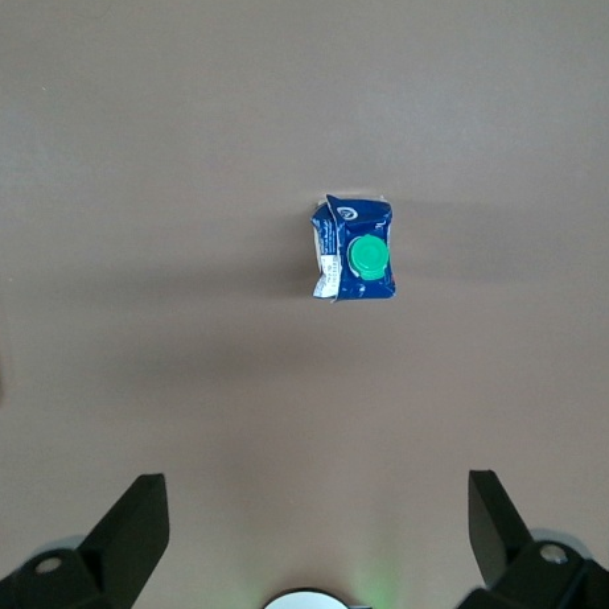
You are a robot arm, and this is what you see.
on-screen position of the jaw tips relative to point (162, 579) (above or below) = above
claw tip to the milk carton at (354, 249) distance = 25 cm
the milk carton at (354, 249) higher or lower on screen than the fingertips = higher
